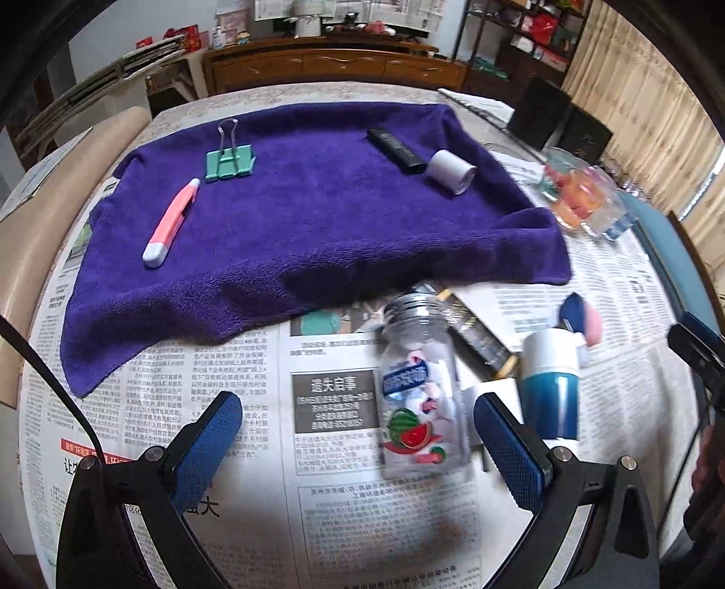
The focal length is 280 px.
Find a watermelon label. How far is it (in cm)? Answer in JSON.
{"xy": [422, 385], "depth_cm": 10.5}
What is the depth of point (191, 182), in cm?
18.0
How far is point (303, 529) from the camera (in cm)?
10.0
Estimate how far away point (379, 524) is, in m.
0.104
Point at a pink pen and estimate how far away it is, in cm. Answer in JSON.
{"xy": [171, 222], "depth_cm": 15.9}
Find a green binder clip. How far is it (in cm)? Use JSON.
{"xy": [229, 161], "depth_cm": 19.2}
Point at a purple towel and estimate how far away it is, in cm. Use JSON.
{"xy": [317, 218], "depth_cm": 18.1}
